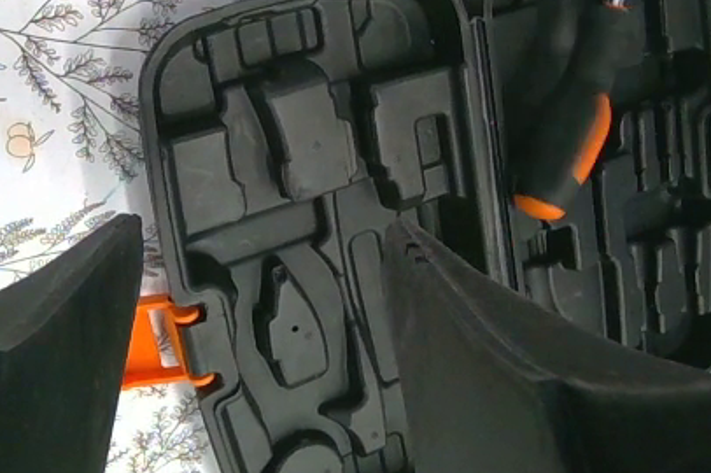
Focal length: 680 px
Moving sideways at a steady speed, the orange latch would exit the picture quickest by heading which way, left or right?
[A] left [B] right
[A]
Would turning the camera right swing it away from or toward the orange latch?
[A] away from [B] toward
[A]
